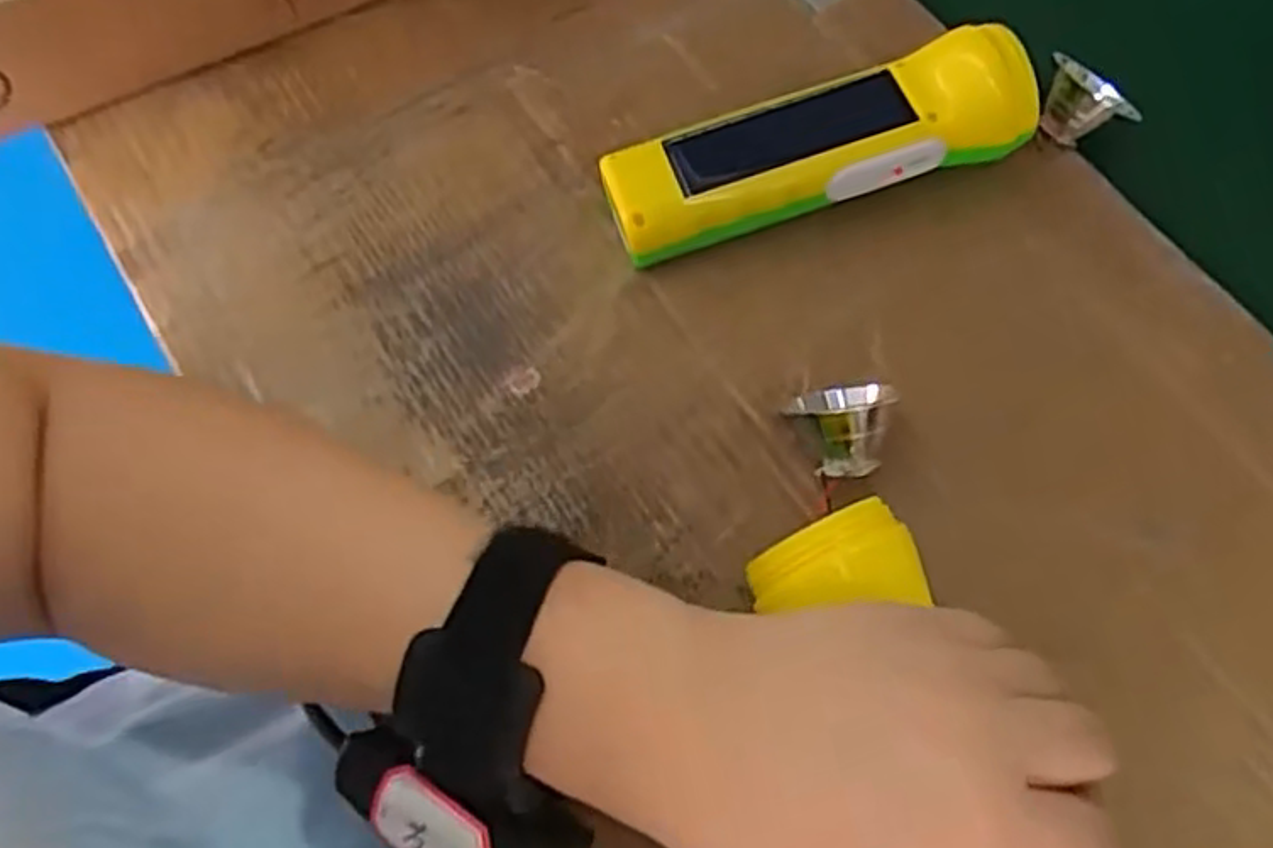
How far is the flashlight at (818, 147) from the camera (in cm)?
39.2
